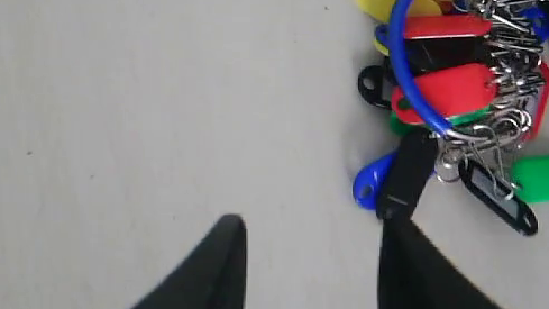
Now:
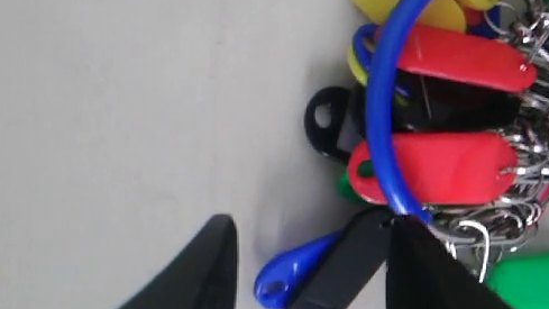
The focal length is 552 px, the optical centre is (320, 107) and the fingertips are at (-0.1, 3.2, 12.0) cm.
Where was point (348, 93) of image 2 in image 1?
[380, 67]
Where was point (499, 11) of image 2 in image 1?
[463, 1]
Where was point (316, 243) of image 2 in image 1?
[384, 158]
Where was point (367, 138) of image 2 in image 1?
[398, 83]
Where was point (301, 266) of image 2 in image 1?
[378, 175]
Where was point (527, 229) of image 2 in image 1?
[523, 130]
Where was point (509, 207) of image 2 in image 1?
[505, 115]
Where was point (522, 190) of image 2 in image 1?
[511, 103]
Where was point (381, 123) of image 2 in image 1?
[403, 70]
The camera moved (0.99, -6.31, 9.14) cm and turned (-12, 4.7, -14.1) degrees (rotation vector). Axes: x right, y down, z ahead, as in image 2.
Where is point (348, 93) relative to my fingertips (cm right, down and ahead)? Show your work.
Match in image 1: (380, 67)
Lens distortion: small
Corrected for the turn = (380, 67) rotated by (12, -4.7, 14.1) degrees = (359, -40)
Shift in y = -40 - 93 = -133 px
Pixels from centre = -40 - 107 = -147 px
Depth = (focal length * move down - pixels from centre * move ahead) / shift = (552 * (-6.31) - (-147) * 9.14) / (-133) = (-3483.12 - (-1343.58)) / (-133) = -2139.54 / (-133) = 16.1 cm
Right of the camera = (x - centre x) * depth / focal length = (348 - 320) * 16.1 / 552 = 0.8 cm
Down from the camera = (y - centre y) * depth / focal length = (93 - 107) * 16.1 / 552 = -0.4 cm
Offset = (right, down, depth) - fingertips = (0.8, -0.4, 16.1) - (-0.1, 3.2, 12.0) = (0.9, -3.6, 4.1) cm
If I closed now, would that point be between the fingertips? no
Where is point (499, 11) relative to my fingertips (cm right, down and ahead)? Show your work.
Match in image 1: (463, 1)
Lens distortion: small
Corrected for the turn = (463, 1) rotated by (12, -4.7, 14.1) degrees = (459, -86)
Shift in y = -86 - 11 = -97 px
Pixels from centre = -86 - 107 = -193 px
Depth = (focal length * move down - pixels from centre * move ahead) / shift = (552 * (-6.31) - (-193) * 9.14) / (-97) = (-3483.12 - (-1764.02)) / (-97) = -1719.1 / (-97) = 17.7 cm
Right of the camera = (x - centre x) * depth / focal length = (499 - 320) * 17.7 / 552 = 5.7 cm
Down from the camera = (y - centre y) * depth / focal length = (11 - 107) * 17.7 / 552 = -3.1 cm
Offset = (right, down, depth) - fingertips = (5.7, -3.1, 17.7) - (-0.1, 3.2, 12.0) = (5.8, -6.3, 5.7) cm
If I closed now, would that point be between the fingertips? no
